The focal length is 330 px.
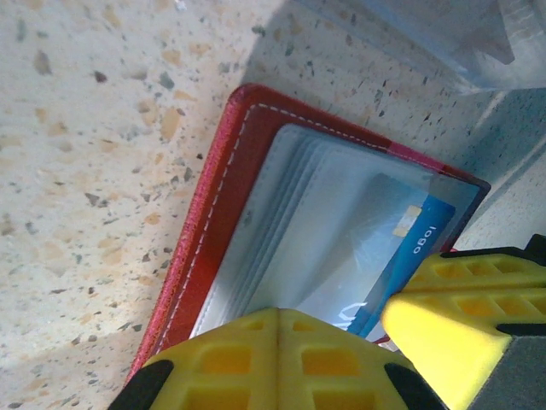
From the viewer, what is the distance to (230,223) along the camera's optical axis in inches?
2.81

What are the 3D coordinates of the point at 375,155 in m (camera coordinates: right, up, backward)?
(0.027, 0.013, -0.086)

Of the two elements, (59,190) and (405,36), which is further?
(405,36)

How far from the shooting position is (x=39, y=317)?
0.063 meters

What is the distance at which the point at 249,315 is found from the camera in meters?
0.083

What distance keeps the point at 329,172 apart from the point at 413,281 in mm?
78

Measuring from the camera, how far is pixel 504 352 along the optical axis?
10.1 cm

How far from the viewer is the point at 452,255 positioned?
14.6 cm

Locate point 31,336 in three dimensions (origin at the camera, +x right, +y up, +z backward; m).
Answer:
(-0.047, -0.026, -0.064)

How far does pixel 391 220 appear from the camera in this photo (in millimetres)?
105

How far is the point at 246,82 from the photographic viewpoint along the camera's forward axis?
0.208ft

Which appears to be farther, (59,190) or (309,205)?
(309,205)

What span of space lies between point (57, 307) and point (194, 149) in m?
0.041

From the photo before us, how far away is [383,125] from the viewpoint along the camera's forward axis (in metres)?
0.097

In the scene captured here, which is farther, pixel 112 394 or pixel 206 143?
pixel 112 394

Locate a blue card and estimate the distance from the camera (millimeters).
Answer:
(409,257), 125 millimeters

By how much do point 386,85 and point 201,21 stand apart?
0.055m

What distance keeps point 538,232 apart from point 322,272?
44.4 cm
